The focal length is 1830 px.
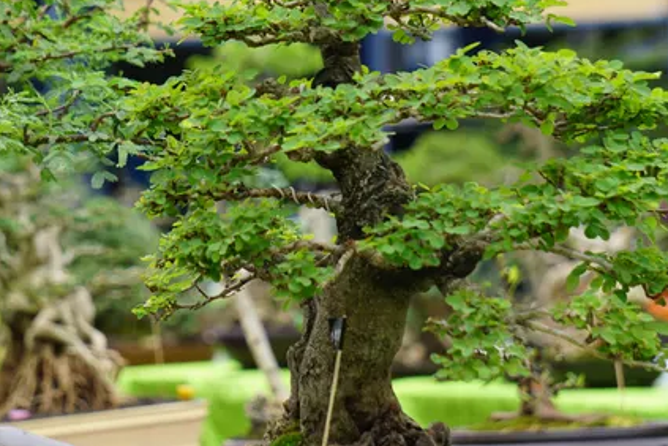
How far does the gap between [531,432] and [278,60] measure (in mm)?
2962

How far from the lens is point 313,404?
8.82ft

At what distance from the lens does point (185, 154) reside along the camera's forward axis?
2452mm

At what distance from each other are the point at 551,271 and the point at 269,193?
2.98 m

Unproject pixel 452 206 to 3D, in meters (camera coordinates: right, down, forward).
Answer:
(0.16, -0.02, 2.45)

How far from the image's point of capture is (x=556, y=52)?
2484mm

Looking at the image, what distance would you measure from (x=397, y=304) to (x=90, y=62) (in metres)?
0.74

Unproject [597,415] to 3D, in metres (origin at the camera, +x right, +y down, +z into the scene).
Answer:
(0.54, 0.39, 3.80)

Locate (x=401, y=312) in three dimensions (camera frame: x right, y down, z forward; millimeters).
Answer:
(98, 129, 2673)

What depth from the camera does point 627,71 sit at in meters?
2.48

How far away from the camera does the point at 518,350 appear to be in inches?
107

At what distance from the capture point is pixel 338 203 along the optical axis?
267 cm

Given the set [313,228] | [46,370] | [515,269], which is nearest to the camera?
[515,269]

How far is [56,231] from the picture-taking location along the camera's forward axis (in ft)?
16.6

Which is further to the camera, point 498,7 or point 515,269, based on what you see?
point 515,269

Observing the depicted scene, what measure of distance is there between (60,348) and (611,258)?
2.54m

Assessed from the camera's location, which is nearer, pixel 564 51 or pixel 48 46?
pixel 564 51

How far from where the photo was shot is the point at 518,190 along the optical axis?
2476mm

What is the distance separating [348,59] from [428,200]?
1.00 feet

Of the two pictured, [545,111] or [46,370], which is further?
[46,370]

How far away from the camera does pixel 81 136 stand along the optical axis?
2.67m

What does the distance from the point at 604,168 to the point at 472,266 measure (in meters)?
0.25

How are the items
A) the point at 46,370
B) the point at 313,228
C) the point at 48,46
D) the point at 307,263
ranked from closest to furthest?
the point at 307,263 < the point at 48,46 < the point at 46,370 < the point at 313,228
